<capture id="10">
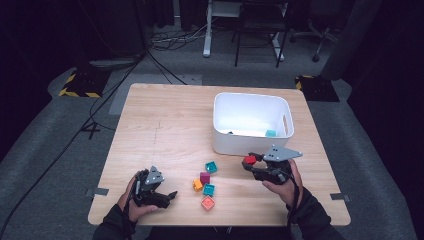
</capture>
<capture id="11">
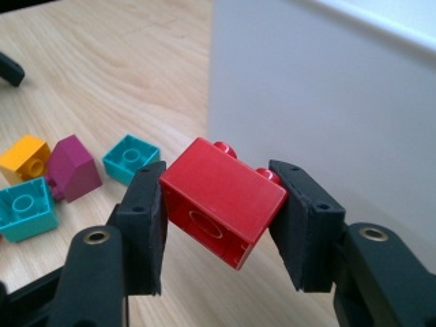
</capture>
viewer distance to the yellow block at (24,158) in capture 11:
20.6cm
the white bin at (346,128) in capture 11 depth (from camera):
12.2cm
